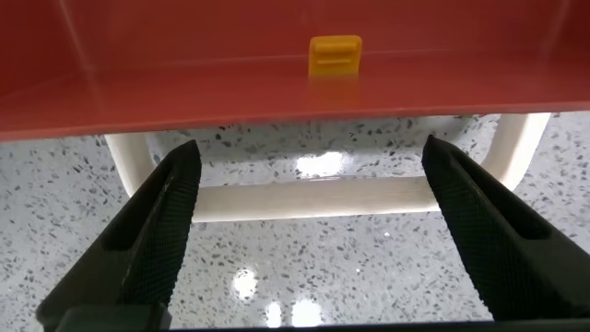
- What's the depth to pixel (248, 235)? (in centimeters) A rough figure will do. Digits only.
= 17
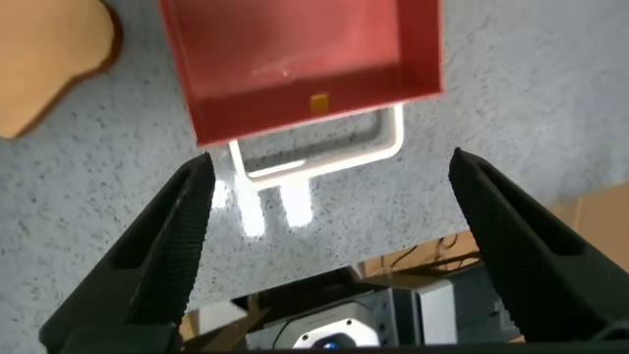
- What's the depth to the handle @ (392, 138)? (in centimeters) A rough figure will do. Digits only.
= 28
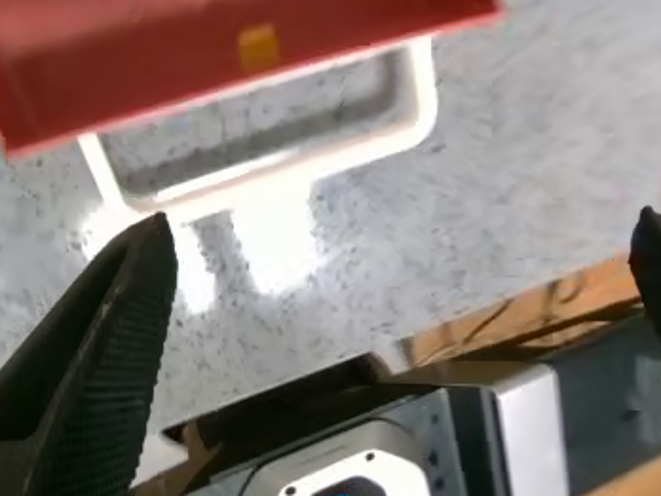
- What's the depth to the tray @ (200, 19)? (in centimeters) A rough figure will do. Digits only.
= 27
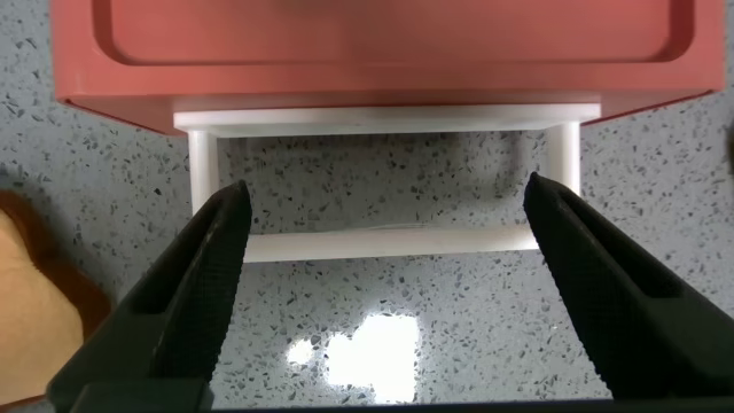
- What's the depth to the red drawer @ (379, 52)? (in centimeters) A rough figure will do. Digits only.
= 11
